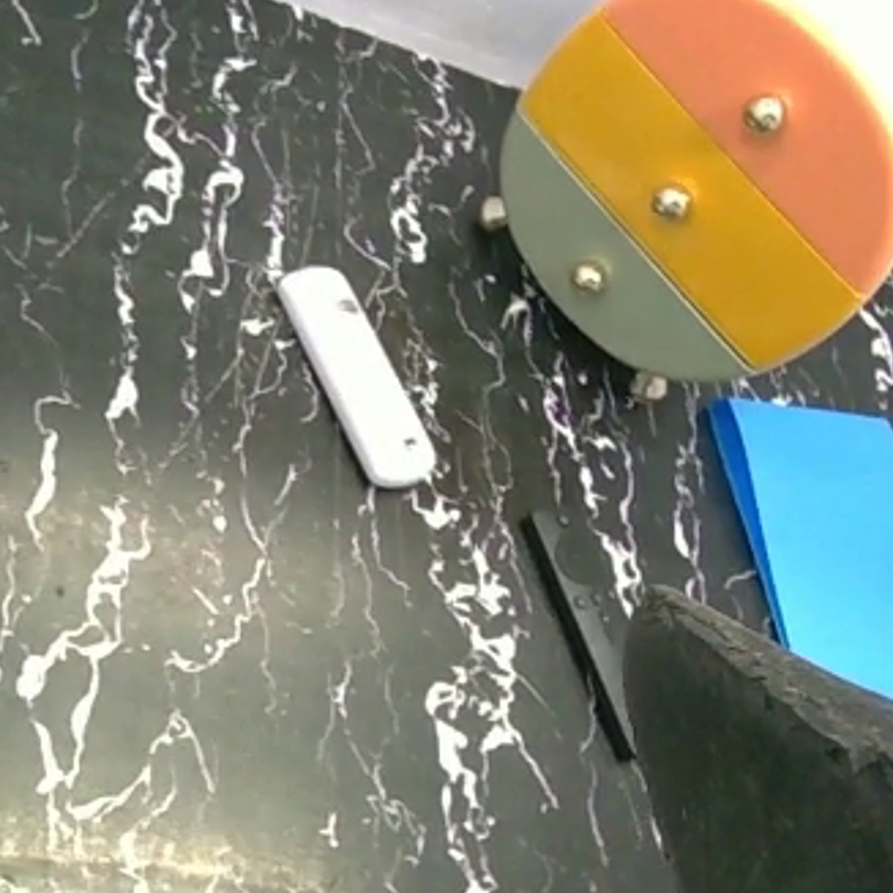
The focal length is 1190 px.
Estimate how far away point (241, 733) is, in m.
0.571
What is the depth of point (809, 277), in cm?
65.4
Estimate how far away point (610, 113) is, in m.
0.687
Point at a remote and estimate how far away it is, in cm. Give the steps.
Position in the image: (345, 350)
Edges: (304, 269), (411, 484)
Size in pixels = sqrt((411 - 304)**2 + (484 - 269)**2) = 240 px
True size ~ 14.5 cm
Distance = focal length * true size / size in pixels = 1190 * 14.5 / 240 = 71.9 cm
